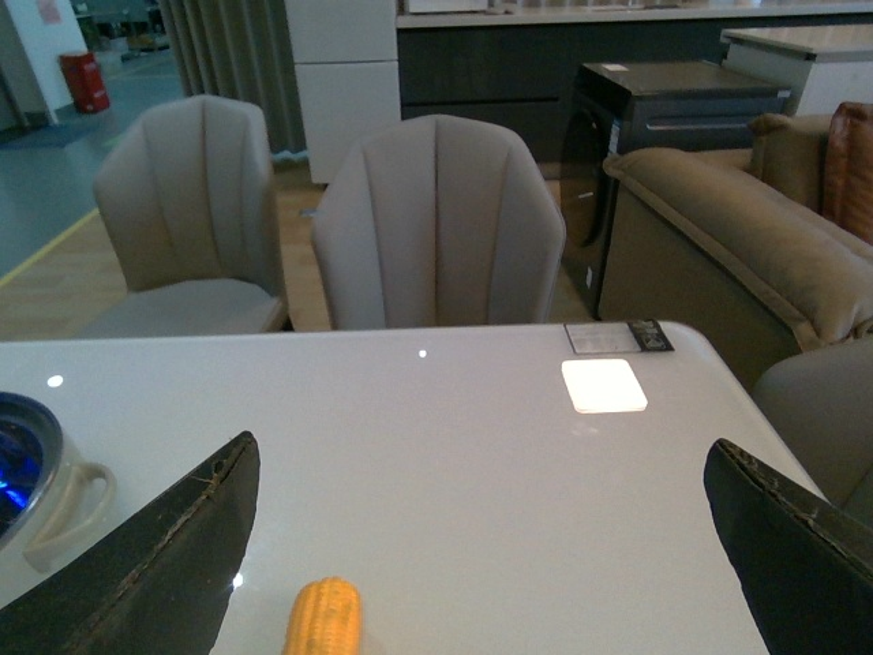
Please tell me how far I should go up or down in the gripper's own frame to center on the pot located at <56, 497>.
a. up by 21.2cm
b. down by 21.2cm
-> b
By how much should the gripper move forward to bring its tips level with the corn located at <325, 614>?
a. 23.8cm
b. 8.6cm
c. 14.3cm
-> c
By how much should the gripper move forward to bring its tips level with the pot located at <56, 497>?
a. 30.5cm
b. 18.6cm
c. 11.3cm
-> b
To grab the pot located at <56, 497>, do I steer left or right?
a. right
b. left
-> b
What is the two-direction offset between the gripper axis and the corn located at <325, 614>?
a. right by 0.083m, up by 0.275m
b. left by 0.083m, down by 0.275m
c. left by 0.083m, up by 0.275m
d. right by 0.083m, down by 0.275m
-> b
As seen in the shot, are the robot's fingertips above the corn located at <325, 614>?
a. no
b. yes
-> b
